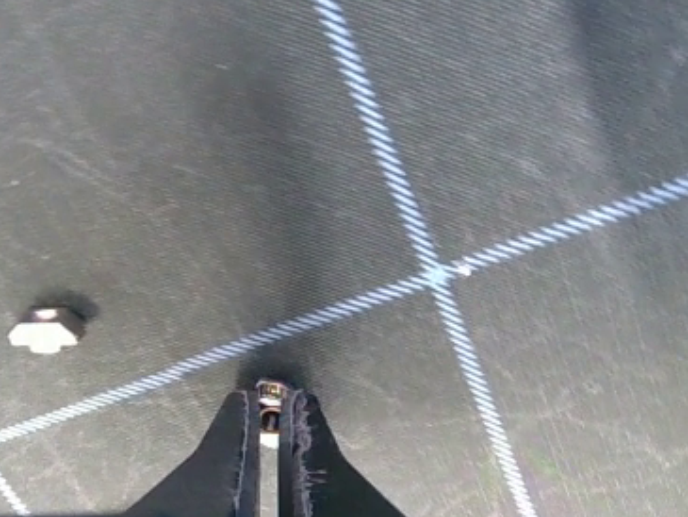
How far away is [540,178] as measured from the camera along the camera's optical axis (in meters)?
0.13

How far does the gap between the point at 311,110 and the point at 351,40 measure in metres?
0.01

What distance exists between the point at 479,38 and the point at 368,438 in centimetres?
7.8

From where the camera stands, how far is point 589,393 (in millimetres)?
144

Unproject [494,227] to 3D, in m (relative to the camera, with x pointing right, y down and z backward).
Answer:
(0.026, -0.005, -0.132)

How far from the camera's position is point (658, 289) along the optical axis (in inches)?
5.32

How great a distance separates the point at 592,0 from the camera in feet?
0.39

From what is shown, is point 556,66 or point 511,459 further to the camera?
point 511,459

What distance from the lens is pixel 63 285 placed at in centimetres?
14.0

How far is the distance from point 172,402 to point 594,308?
84 millimetres

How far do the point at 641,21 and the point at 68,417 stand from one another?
0.13 metres

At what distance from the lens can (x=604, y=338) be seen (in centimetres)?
13.9

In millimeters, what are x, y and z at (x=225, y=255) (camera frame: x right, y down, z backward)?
(-22, 0, -136)

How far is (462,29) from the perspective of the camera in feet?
0.39

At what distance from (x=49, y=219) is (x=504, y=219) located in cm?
8.2

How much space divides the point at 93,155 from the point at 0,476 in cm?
8.1

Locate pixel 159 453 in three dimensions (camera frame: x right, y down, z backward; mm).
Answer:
(-40, 42, -154)

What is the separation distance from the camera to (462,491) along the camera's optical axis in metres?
0.15

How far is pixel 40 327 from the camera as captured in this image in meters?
0.14

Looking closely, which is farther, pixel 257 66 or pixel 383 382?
pixel 383 382
